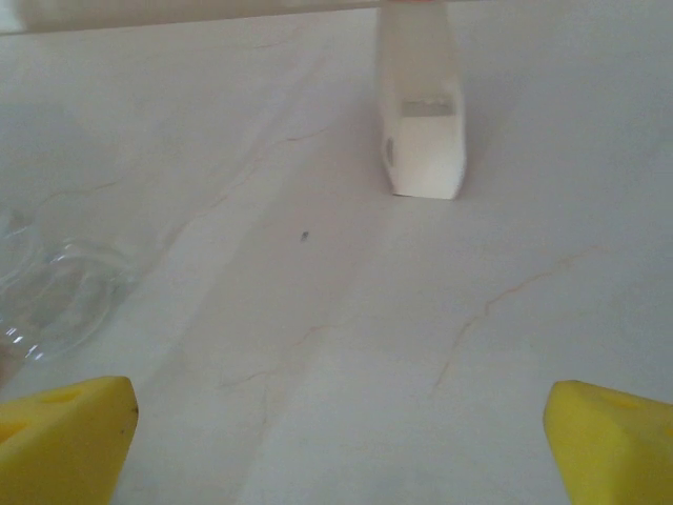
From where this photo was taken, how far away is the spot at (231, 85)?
about 48.8 cm
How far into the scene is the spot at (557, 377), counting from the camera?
about 29.5 cm
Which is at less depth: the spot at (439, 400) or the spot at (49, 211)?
the spot at (439, 400)
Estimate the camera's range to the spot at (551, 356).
about 30.2 cm
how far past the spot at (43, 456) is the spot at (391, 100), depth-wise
about 26.6 cm
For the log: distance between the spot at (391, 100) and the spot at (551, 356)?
about 23.1 cm
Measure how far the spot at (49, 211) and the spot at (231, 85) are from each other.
about 24.1 cm
